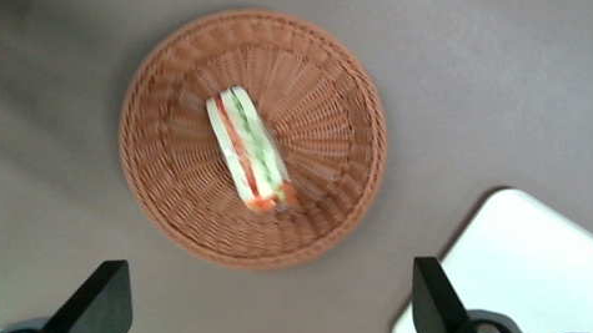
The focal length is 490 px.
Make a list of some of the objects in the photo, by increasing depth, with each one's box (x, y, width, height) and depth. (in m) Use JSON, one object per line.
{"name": "wrapped sandwich", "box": [206, 86, 91, 126], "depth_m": 0.484}
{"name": "brown wicker basket", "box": [120, 10, 267, 259], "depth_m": 0.571}

